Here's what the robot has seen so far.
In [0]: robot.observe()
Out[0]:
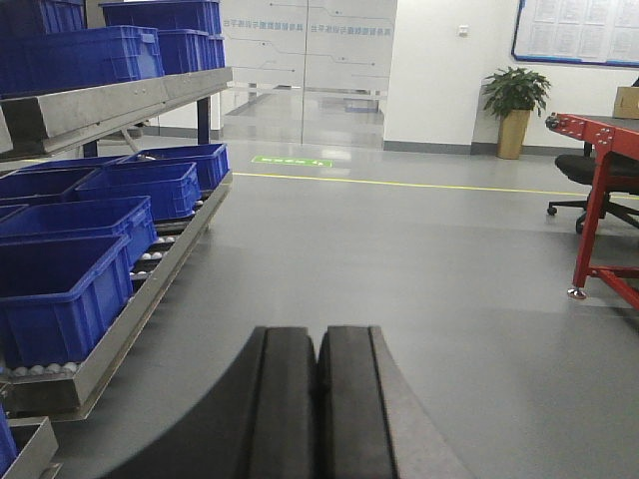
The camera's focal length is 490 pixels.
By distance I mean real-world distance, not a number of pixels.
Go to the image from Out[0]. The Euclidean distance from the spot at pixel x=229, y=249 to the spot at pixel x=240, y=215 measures 57 centimeters.
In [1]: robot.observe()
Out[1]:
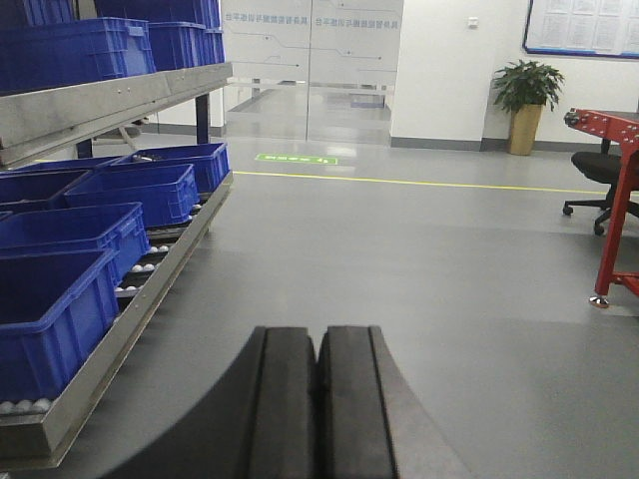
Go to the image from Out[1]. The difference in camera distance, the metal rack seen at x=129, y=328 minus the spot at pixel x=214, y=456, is 113 centimeters.
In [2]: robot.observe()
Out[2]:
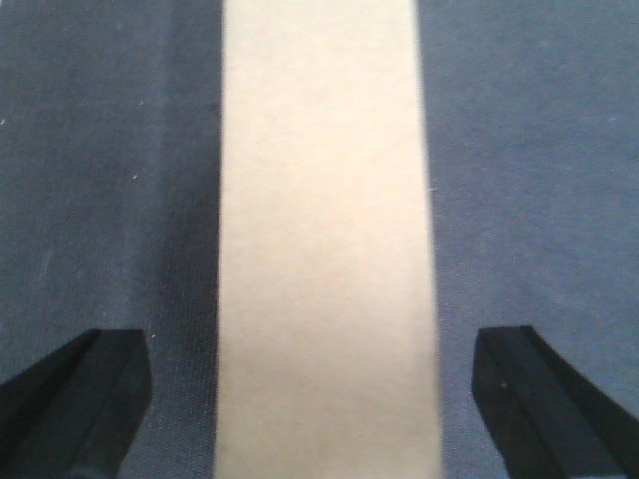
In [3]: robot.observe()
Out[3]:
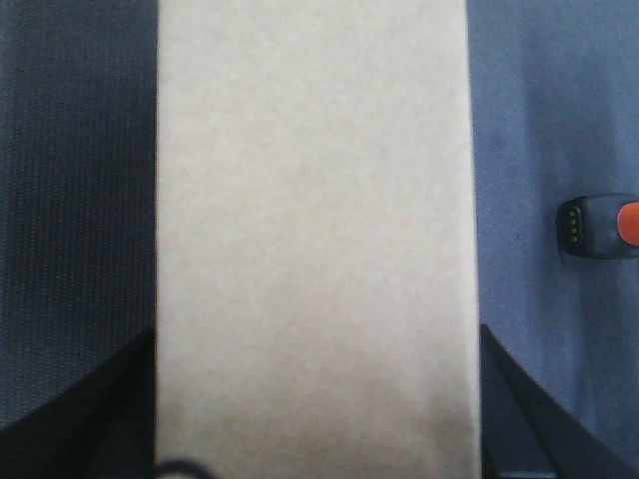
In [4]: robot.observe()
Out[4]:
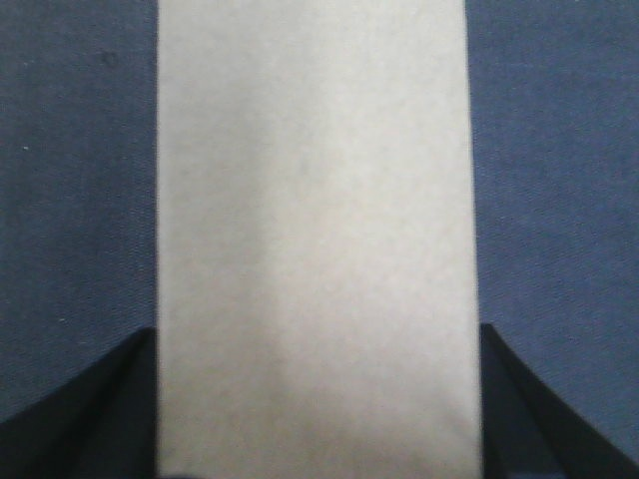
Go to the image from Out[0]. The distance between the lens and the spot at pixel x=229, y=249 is 257 centimeters.
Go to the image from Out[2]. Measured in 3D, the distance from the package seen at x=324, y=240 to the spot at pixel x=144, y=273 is 17 centimeters.
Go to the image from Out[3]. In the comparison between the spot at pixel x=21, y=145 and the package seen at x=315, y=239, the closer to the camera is the package seen at x=315, y=239.
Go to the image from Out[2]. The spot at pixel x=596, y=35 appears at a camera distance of 32 centimeters.
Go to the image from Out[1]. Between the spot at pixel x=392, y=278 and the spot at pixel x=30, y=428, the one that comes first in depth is the spot at pixel x=30, y=428.
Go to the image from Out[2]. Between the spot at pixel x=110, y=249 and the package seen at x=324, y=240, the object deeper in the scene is the spot at pixel x=110, y=249.
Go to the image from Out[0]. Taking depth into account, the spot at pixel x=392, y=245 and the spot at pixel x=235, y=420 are 268 centimeters apart.
